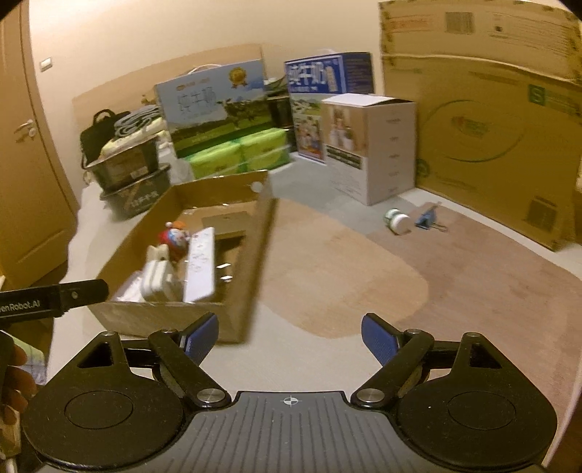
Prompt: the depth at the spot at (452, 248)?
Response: 34.6 centimetres

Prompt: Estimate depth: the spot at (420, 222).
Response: 39.3 centimetres

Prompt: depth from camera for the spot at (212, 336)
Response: 11.0 centimetres

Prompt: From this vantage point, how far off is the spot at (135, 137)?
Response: 101.5 centimetres

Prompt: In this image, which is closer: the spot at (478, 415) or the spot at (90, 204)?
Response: the spot at (478, 415)

